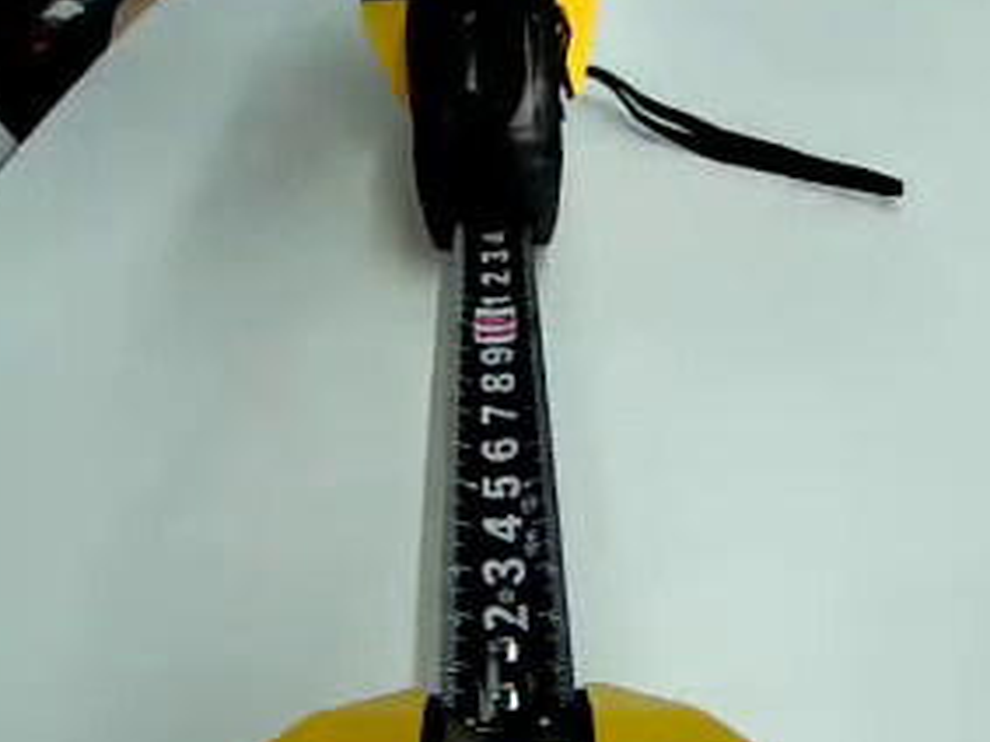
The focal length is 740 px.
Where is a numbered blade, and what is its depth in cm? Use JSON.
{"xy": [508, 649], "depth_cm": 12.5}
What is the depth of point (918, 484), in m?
0.171
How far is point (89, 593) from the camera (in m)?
0.157
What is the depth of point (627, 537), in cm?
16.7
